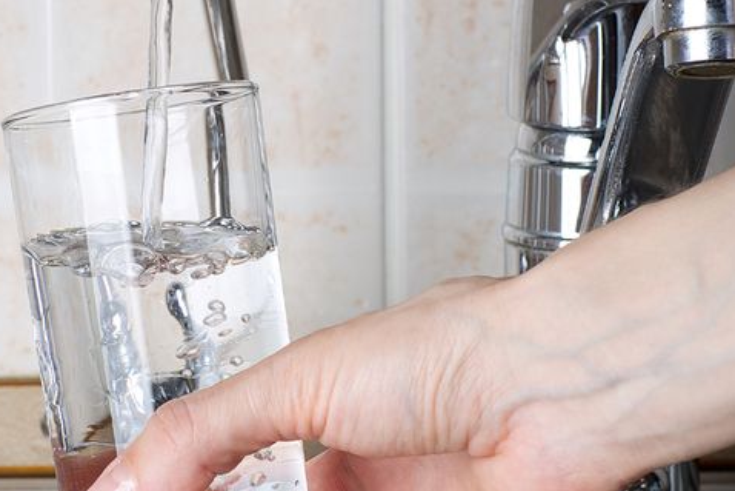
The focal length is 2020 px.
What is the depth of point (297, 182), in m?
0.824
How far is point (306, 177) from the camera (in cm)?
82.2
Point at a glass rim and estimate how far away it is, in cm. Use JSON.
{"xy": [128, 102], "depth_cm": 53.9}
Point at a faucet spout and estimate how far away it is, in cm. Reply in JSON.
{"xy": [675, 88], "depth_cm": 66.0}
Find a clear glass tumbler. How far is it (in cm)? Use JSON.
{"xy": [146, 345], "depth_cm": 54.3}
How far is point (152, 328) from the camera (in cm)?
54.2
